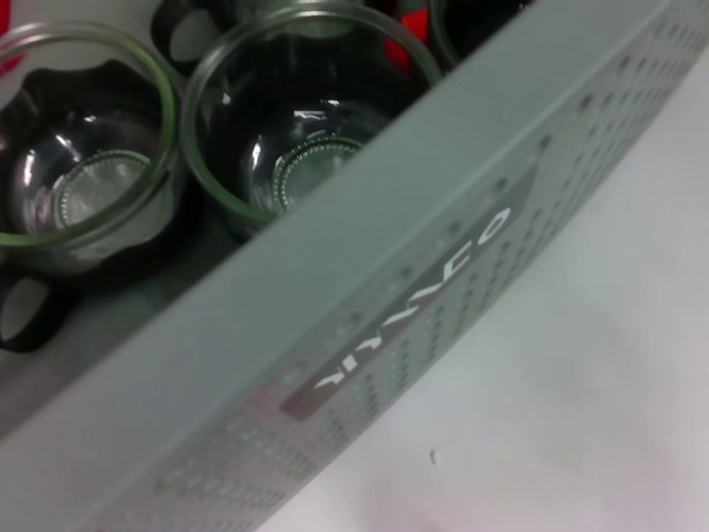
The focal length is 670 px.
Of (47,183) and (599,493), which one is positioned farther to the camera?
(47,183)

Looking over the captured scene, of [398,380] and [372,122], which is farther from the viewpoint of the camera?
[372,122]

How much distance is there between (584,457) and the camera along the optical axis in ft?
0.661

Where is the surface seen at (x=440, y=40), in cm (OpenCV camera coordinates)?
(2.8, -6.9, 20.4)

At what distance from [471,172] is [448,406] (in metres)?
0.155

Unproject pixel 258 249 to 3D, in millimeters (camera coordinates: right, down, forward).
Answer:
(-8, -2, 62)

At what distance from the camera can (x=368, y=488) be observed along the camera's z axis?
202mm

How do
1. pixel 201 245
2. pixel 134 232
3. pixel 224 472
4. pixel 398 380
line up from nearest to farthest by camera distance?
pixel 224 472 < pixel 398 380 < pixel 134 232 < pixel 201 245

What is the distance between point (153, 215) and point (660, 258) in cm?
16.0

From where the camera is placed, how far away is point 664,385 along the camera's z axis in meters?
0.207

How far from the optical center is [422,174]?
2.53 inches

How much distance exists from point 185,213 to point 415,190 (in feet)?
0.520

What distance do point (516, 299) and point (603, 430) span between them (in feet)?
0.153

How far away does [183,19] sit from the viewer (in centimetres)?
22.2

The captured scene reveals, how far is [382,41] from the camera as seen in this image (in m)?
0.205

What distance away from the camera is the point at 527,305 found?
0.715 ft

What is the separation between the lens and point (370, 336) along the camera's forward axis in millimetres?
112

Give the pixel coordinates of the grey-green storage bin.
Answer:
(443, 255)
